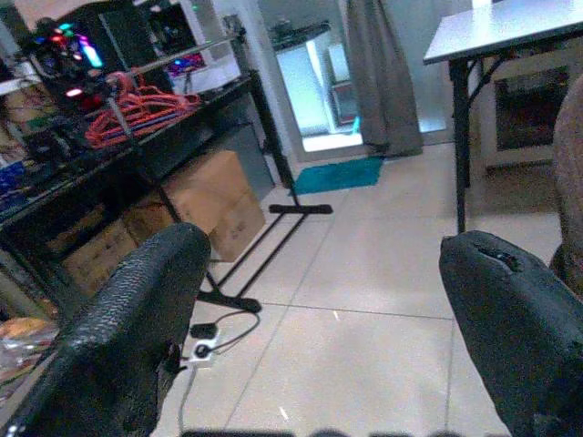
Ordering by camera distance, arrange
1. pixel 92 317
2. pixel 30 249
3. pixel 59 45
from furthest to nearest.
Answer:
pixel 59 45, pixel 30 249, pixel 92 317

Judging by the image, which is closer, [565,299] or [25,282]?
[565,299]

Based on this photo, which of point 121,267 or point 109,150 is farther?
point 109,150

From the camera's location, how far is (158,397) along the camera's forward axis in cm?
7.2

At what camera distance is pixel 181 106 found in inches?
43.73

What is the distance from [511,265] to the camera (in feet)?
0.24

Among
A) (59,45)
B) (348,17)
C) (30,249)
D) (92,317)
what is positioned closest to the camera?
(92,317)

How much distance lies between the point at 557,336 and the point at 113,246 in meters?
1.56

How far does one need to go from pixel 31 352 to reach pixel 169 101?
78.8 cm

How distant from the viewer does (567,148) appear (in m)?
0.52

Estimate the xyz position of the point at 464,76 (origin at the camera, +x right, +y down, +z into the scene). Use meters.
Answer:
(0.401, -0.337, 0.879)

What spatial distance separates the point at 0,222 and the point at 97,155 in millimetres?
344

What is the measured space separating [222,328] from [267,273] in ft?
0.94

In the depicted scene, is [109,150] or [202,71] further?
[202,71]

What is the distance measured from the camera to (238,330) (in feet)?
4.22

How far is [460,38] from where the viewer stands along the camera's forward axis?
0.96m

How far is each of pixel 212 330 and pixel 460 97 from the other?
1.01 m

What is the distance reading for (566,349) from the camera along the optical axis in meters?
0.06

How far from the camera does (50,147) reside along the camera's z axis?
125.1 cm

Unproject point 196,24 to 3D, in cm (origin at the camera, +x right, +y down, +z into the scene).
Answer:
(-38.7, -76.1, 145.3)

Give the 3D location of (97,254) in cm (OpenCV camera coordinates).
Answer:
(-73.5, 13.6, 137.6)

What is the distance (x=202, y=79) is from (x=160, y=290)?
1632 mm

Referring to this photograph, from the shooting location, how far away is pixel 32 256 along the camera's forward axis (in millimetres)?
976
